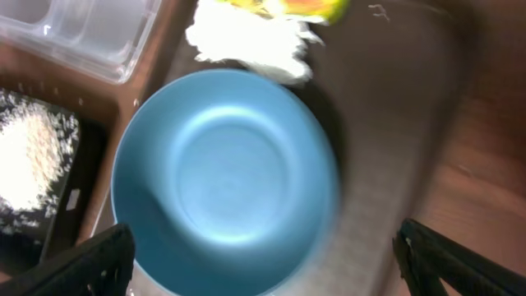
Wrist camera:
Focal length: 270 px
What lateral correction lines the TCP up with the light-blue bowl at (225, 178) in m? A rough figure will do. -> 0.04 m to the left
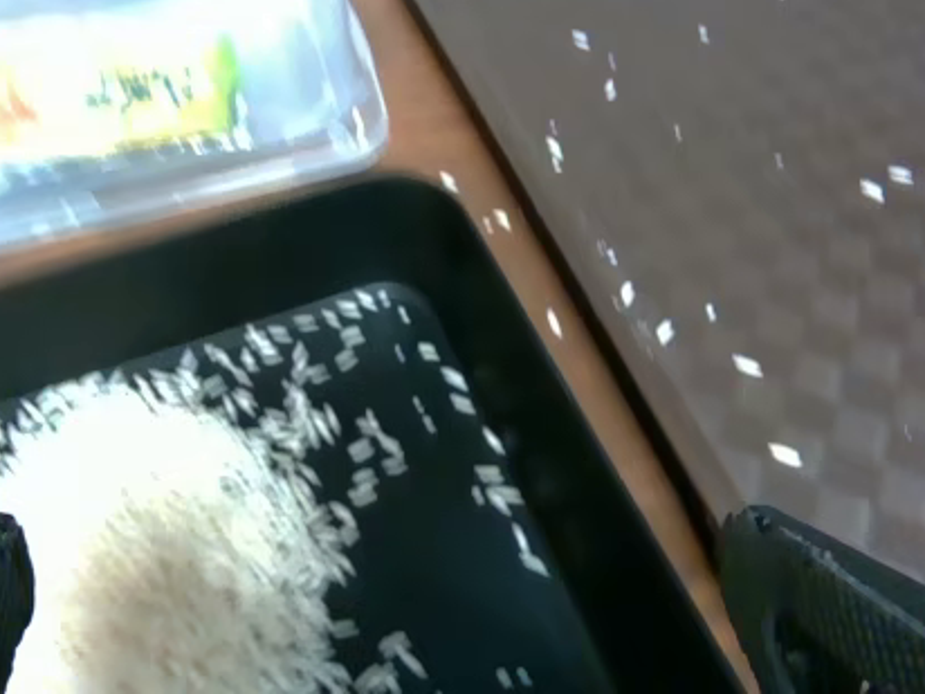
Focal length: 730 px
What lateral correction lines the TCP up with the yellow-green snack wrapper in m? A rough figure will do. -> 0.11 m to the left
